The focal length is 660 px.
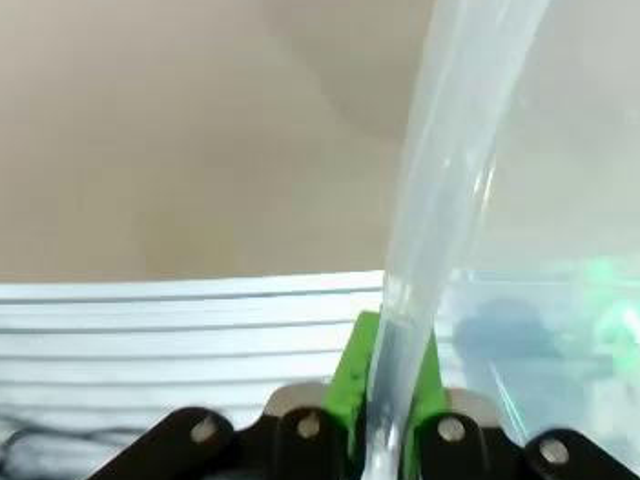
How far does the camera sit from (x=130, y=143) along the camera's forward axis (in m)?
0.288

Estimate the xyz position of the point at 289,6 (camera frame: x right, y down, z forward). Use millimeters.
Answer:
(-13, -96, 261)

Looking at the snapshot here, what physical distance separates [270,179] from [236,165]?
0.057 ft

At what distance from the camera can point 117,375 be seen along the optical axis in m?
0.545

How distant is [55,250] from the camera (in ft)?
1.035

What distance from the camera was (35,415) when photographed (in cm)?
55.8

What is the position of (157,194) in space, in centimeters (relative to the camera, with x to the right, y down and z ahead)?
(-7.6, -2.1, 30.2)

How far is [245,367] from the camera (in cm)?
54.7

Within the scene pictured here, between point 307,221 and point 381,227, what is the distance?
36 mm

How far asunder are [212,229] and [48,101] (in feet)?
0.321

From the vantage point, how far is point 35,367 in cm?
53.6

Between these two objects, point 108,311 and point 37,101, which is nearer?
point 37,101

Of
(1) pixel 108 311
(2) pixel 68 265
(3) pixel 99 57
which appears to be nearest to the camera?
(3) pixel 99 57

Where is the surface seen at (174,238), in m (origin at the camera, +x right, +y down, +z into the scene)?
(-0.071, 0.000, 0.316)

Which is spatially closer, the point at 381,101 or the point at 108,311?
the point at 381,101

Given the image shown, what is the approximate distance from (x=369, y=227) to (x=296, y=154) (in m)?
0.053

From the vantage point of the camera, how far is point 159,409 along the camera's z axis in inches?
22.38

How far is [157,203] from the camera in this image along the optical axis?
12.02 inches

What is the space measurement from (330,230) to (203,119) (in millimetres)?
82

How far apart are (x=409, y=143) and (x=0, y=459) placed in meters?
0.516

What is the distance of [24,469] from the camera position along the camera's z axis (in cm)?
58.2

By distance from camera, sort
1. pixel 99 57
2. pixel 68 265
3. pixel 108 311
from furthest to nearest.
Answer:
pixel 108 311 > pixel 68 265 > pixel 99 57
